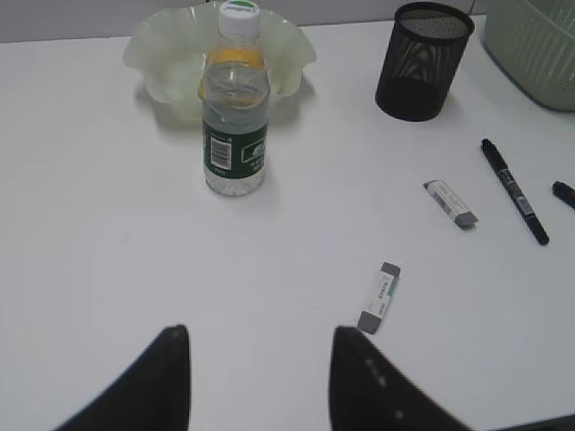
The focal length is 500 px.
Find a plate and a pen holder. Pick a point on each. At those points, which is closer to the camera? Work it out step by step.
Plate: at (150, 56), depth ≈ 57.5 cm
Pen holder: at (422, 61), depth ≈ 51.8 cm
Compare the depths: 51.8 < 57.5
Closer: pen holder
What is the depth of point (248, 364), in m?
0.37
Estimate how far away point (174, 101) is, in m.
0.51
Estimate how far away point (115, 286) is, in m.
0.41
